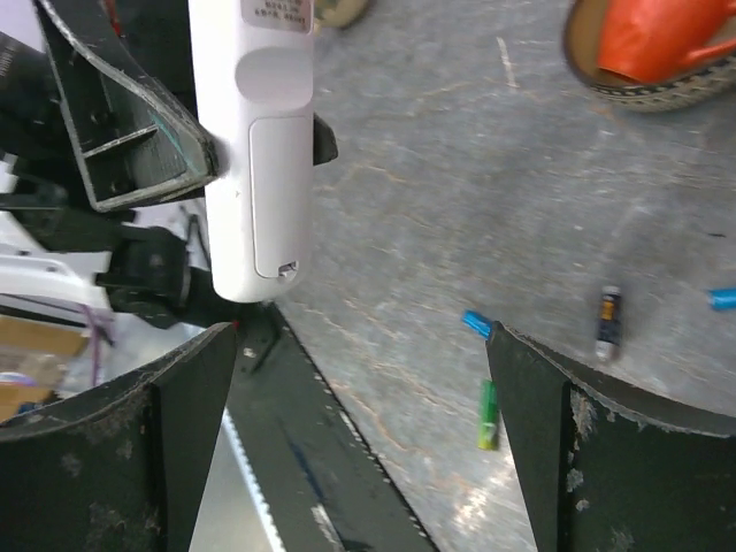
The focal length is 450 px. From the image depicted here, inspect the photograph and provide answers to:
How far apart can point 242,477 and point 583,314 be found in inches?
13.43

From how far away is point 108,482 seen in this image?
0.251 feet

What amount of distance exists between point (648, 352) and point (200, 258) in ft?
1.81

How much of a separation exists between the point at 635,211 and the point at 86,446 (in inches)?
11.78

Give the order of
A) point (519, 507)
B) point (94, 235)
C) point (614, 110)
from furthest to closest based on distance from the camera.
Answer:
point (94, 235) > point (614, 110) > point (519, 507)

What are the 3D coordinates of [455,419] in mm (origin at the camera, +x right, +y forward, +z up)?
(62, 308, -98)

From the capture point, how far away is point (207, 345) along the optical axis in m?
0.12

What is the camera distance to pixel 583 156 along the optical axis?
12.07 inches

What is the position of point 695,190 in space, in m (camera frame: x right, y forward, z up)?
(0.189, 0.255, 0.050)

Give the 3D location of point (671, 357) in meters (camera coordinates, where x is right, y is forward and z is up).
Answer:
(0.163, 0.238, -0.043)

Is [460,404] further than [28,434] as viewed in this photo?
Yes

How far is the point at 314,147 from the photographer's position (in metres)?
0.18

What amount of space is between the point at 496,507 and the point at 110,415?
0.26 metres

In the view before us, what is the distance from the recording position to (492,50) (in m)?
0.40

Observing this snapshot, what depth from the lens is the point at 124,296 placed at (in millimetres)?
416

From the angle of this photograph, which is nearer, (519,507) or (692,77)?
(692,77)

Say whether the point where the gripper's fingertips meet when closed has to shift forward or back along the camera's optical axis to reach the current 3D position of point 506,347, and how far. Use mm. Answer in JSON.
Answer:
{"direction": "back", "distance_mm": 18}

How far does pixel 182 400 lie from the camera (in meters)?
0.11

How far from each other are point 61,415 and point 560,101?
359mm

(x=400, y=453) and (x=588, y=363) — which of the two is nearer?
(x=588, y=363)

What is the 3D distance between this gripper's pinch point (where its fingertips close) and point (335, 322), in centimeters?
26.9

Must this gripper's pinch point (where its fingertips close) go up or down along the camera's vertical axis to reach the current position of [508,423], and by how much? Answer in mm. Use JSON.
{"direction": "down", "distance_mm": 24}

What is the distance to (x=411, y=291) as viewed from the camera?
369 millimetres

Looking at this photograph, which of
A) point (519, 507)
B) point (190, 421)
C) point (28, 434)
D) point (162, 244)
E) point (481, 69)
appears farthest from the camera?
point (162, 244)

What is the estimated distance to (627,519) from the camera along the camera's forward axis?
7.2cm

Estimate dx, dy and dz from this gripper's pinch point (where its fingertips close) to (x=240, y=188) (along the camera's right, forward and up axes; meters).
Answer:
(-0.042, 0.008, 0.049)

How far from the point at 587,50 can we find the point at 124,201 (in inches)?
10.95
